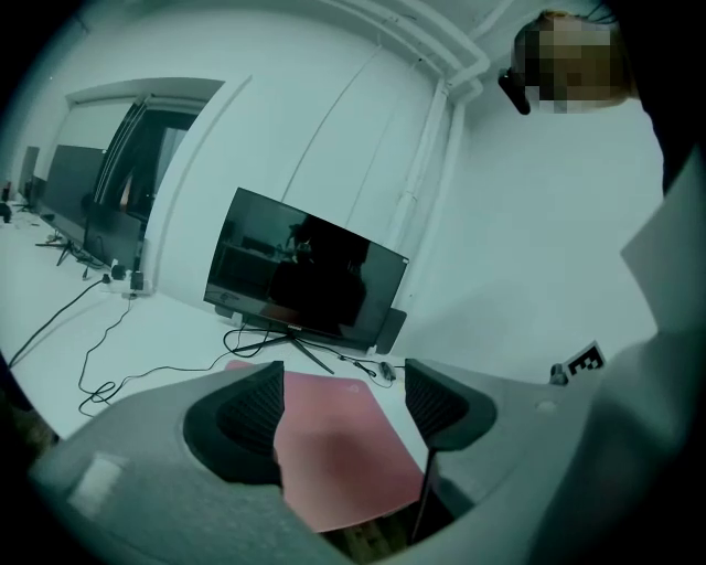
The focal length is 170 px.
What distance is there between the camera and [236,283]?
0.451 m

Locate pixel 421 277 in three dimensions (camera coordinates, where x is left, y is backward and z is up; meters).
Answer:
(-0.376, -0.843, 0.016)

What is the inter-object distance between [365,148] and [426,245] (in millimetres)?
593

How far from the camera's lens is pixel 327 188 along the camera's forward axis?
0.696 meters

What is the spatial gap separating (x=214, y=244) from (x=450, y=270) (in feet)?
4.045

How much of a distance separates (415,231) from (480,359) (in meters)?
0.722

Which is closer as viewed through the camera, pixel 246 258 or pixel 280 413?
pixel 280 413

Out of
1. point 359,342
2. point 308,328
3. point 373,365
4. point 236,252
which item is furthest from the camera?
point 373,365

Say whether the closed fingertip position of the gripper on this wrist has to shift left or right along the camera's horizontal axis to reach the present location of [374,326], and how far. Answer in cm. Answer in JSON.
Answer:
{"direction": "right", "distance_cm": 8.1}

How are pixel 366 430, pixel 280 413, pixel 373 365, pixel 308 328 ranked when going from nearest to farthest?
pixel 280 413 → pixel 366 430 → pixel 308 328 → pixel 373 365

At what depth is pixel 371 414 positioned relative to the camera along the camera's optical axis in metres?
0.397

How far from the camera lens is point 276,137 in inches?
22.61

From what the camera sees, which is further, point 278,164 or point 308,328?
point 278,164

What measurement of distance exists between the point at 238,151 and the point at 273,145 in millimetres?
154

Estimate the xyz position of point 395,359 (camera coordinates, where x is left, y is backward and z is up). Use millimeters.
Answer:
(-235, -815, -414)

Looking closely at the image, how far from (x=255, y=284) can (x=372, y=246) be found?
1.295 feet

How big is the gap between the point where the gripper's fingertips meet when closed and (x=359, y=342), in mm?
529

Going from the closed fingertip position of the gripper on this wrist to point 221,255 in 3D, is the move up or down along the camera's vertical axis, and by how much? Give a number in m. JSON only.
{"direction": "up", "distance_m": 0.129}

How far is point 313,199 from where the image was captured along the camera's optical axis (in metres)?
0.688

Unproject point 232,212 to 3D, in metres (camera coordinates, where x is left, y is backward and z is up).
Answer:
(0.350, -0.412, 0.202)

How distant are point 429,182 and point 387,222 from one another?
1.283 feet

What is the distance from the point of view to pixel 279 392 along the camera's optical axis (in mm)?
74

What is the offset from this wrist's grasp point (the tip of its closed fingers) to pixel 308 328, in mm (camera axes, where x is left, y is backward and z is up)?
(151, -430, -107)

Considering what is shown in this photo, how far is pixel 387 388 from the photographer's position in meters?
0.546

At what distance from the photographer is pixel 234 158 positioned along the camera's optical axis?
0.537 m

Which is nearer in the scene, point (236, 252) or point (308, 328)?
point (236, 252)

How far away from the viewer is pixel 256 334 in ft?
1.820
